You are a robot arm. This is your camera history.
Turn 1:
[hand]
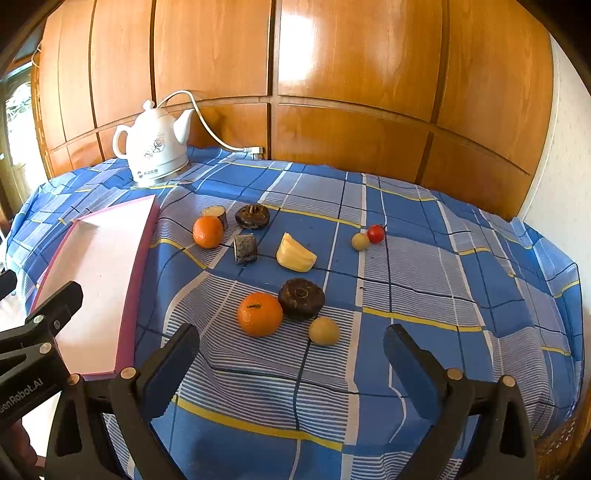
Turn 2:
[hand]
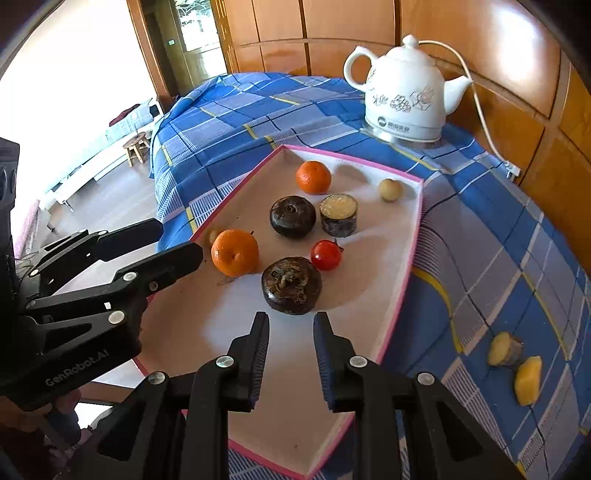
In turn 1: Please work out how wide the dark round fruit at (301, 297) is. 1.6 inches
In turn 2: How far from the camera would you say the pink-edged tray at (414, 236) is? 7.0 inches
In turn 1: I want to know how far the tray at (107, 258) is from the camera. 9.9 inches
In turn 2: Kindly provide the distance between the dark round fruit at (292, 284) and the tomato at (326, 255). 1.6 inches
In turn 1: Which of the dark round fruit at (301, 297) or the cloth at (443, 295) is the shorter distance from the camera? the dark round fruit
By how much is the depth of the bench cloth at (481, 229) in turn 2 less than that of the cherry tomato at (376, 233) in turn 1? 3.8 inches
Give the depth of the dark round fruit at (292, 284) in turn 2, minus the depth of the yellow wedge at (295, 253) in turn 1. -3.3 inches
